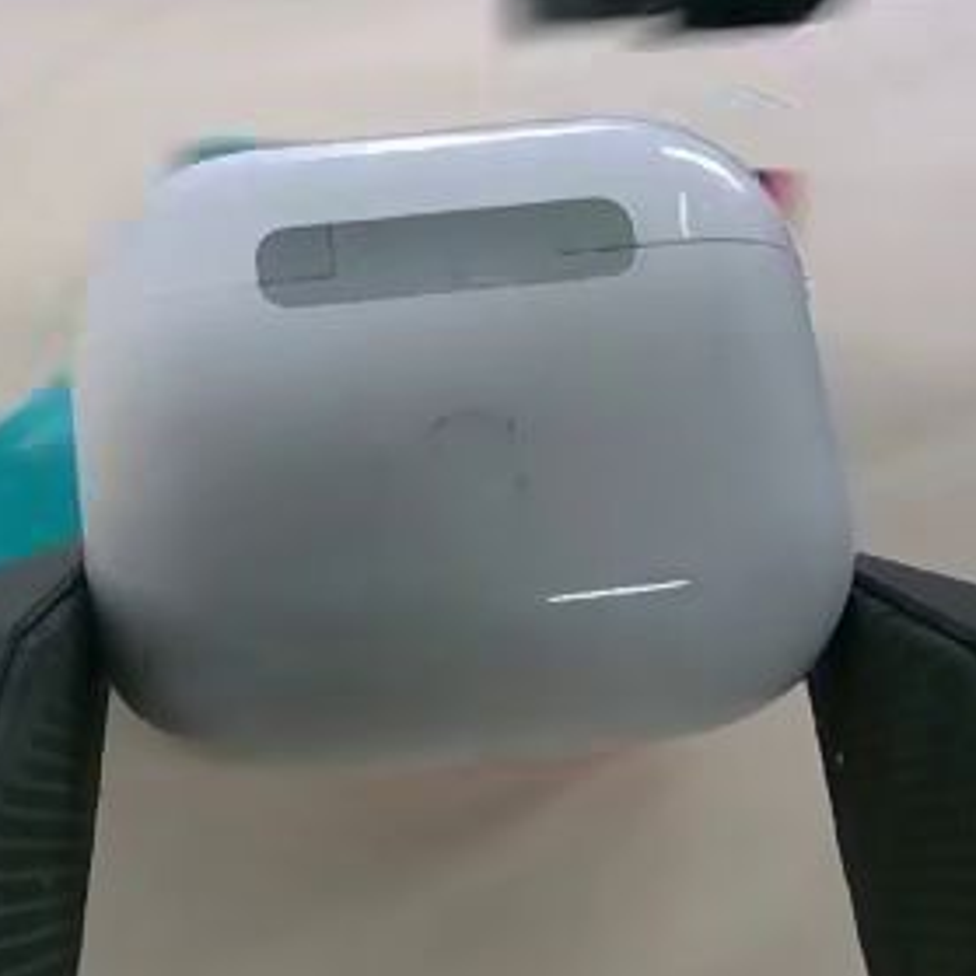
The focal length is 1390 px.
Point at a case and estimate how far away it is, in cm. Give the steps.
Location: (456, 411)
Edge pixels: (77, 480), (830, 416)
Size in the image = sqrt((830 - 77)^2 + (480 - 416)^2) = 756 px
Physical size ≈ 5.0 cm
Distance from the camera = focal length * physical size / size in the image = 1390 * 5.0 / 756 = 9.2 cm
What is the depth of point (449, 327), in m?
0.088
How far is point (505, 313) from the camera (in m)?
0.088
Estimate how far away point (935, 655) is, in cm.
7.9
